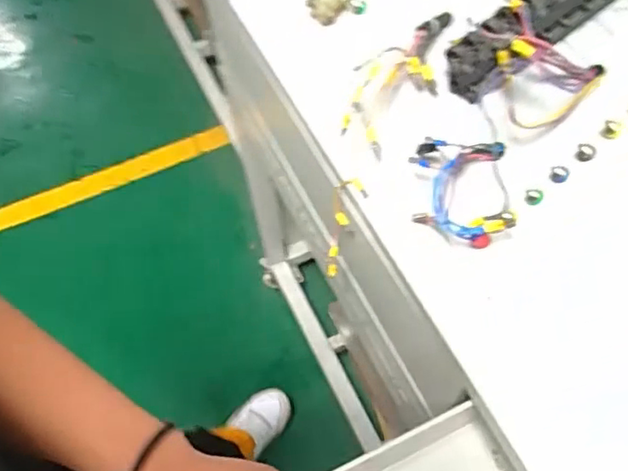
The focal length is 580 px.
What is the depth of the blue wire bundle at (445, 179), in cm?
49.5
